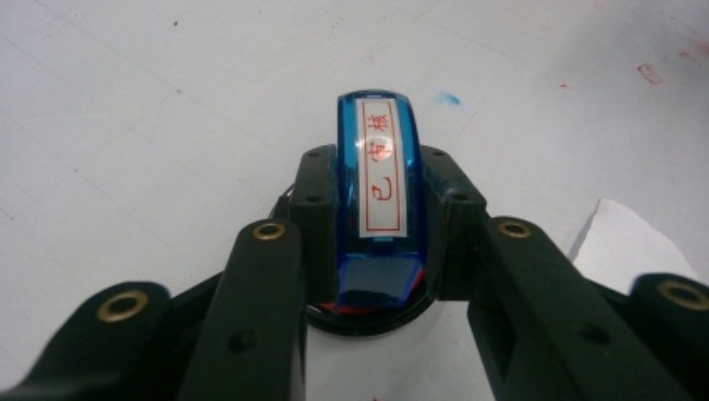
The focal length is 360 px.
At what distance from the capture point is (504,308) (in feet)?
0.233

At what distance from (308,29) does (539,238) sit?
0.181m

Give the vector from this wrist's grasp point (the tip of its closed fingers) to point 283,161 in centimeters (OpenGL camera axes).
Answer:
(-3.7, 1.3, -5.7)

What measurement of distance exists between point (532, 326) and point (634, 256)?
0.117 meters

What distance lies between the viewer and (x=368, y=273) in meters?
0.093

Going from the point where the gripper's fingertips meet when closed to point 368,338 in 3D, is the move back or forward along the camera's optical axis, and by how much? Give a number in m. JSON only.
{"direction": "forward", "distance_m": 0.020}

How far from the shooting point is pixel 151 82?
0.188 meters

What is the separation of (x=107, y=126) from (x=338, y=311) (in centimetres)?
14.9

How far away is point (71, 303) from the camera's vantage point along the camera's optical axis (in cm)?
13.4

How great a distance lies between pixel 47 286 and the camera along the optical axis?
138 mm

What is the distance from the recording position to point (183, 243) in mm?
146

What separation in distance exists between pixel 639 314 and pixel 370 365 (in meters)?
0.084

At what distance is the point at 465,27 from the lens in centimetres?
20.7

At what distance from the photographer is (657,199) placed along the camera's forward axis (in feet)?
0.503

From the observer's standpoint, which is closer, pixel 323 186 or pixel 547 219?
pixel 323 186

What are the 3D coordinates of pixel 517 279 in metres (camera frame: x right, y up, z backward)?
(0.029, -0.014, -0.063)

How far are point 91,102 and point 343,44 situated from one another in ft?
0.439

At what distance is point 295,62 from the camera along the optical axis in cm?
19.4

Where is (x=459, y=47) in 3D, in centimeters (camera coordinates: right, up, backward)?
(5.7, 8.4, -19.9)

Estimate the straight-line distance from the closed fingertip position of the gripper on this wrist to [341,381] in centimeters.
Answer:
6.8

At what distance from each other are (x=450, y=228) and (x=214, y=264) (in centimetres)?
9.9

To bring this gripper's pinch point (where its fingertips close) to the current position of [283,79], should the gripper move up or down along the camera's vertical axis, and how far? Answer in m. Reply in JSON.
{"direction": "up", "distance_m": 0.059}

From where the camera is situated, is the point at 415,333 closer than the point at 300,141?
Yes

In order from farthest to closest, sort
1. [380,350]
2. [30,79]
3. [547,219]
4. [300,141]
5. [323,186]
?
[30,79], [300,141], [547,219], [380,350], [323,186]

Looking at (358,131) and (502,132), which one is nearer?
(358,131)

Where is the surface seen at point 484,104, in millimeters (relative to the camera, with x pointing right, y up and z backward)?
(64, 48, -179)

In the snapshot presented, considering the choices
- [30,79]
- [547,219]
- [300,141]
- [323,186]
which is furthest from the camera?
[30,79]
